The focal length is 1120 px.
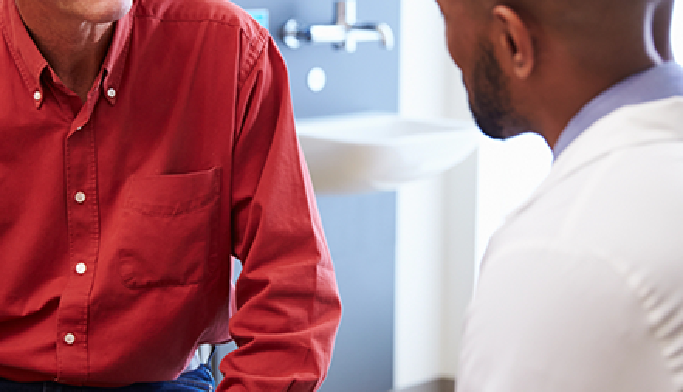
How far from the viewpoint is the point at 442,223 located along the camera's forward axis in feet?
10.7

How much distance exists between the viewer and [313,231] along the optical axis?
4.61ft

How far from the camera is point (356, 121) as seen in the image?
9.45ft

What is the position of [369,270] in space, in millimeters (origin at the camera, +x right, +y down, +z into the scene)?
(76, 201, 3051)

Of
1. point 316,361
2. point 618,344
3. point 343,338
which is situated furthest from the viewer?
point 343,338

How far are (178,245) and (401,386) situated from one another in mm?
1958

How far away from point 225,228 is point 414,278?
184cm

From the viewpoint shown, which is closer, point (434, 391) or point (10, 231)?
point (10, 231)

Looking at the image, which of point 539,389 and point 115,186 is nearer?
point 539,389

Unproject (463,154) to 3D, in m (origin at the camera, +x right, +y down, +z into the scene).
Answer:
(0.30, -0.10, 2.72)

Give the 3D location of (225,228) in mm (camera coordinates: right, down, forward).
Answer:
(-149, 41, 1434)

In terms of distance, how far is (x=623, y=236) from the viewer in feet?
2.33

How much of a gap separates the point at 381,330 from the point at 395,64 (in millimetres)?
740

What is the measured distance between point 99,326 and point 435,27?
1.99 m

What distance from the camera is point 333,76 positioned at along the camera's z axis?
2887 mm

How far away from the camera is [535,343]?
71 centimetres

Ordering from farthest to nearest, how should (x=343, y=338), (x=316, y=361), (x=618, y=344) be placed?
(x=343, y=338)
(x=316, y=361)
(x=618, y=344)

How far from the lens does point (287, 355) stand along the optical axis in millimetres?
1364

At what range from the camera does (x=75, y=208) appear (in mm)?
1386

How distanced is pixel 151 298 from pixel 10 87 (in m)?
0.32

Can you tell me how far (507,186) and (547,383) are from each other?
2.40 metres

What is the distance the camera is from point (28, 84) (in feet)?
4.54

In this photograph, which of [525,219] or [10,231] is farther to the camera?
[10,231]
